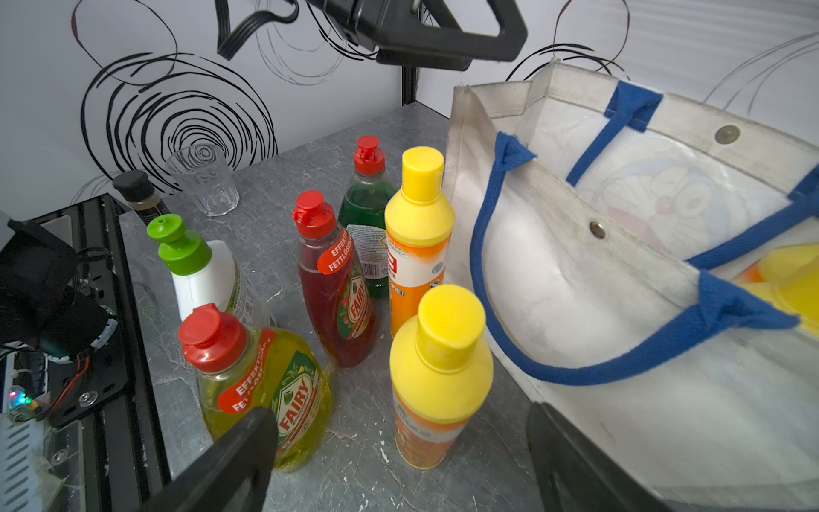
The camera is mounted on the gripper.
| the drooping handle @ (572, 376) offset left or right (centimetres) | 12.9 right |
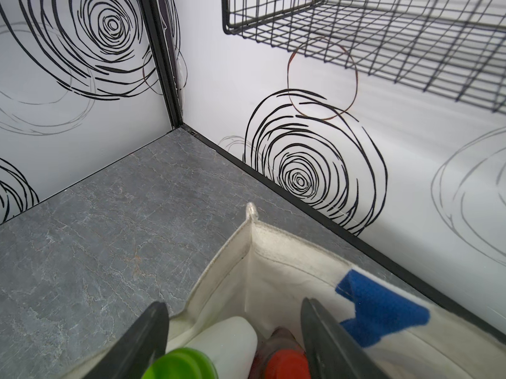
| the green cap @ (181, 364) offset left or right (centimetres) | 2.4 left |
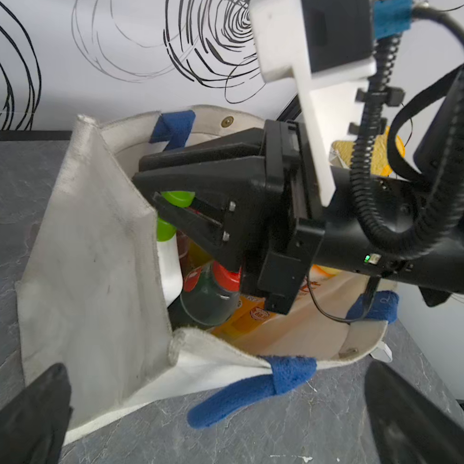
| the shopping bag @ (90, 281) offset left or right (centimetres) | 9.0 left |
